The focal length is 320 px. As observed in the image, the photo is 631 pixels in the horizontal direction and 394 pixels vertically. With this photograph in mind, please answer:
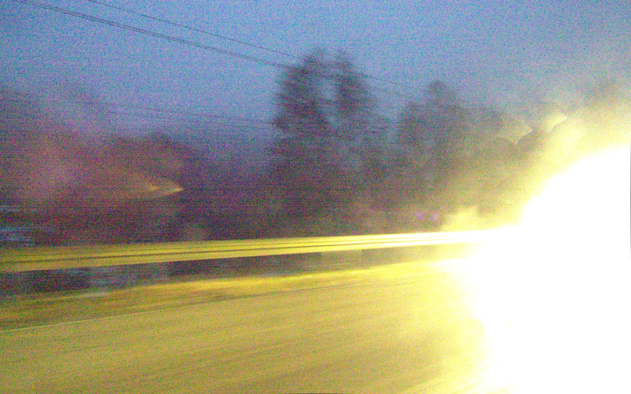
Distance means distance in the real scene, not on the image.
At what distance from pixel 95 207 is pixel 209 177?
181ft

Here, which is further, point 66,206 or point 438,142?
point 438,142

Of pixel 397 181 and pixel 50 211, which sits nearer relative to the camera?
pixel 50 211

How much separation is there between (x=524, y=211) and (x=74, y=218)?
73.7ft

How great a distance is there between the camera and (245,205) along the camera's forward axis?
27067 millimetres

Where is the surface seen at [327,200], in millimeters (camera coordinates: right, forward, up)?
(874, 28456, -82)

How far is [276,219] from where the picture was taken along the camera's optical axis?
27120mm

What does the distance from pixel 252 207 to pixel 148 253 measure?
76.3ft

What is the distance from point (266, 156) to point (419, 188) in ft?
74.0

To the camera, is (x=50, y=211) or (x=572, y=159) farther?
(x=572, y=159)

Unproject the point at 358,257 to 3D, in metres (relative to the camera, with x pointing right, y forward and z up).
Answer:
(3.38, 27.05, -4.70)

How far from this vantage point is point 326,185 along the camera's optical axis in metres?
28.5

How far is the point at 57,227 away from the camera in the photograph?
58.5 ft

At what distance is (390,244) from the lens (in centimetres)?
770

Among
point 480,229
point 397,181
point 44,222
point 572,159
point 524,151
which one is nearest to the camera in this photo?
point 480,229

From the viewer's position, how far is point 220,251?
5.68 metres

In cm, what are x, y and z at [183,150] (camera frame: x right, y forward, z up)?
(-2976, 7164, 1037)

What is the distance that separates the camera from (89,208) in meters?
18.5

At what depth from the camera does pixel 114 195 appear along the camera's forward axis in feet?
73.9

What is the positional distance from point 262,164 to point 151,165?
52723 millimetres

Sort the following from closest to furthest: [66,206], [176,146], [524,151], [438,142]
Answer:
[66,206] < [438,142] < [524,151] < [176,146]

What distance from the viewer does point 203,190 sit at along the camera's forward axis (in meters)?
22.0

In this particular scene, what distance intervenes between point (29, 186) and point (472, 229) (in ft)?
73.4
